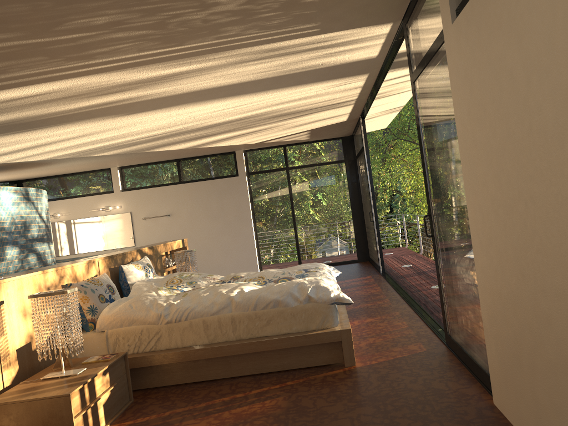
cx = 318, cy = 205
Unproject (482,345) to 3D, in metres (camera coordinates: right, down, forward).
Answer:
(0.93, 0.79, 2.78)

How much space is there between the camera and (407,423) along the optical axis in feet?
8.23

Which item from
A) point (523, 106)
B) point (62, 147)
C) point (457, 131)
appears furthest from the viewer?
point (62, 147)

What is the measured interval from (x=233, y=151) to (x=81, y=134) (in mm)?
5310

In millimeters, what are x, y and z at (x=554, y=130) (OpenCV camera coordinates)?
(757, -241, 1572)

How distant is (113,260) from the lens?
463 centimetres

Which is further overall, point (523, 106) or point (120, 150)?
point (120, 150)

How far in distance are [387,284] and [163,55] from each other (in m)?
4.56

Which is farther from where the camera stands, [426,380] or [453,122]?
[426,380]

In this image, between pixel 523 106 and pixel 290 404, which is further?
pixel 290 404

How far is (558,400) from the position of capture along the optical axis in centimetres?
181

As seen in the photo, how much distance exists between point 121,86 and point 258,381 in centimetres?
225

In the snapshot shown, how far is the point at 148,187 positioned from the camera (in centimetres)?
961

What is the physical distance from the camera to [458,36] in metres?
2.38

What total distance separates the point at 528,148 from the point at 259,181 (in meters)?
8.10

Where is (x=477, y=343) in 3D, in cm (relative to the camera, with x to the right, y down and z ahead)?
(93, 81, 287)

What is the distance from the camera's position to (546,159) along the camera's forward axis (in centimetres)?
165

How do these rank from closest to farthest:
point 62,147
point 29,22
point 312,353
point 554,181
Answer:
point 554,181, point 29,22, point 312,353, point 62,147

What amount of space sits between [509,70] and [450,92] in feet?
2.97

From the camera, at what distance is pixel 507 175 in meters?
2.01

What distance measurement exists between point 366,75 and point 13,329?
3.81 metres

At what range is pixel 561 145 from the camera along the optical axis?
1.54 meters

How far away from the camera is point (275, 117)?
19.2 feet
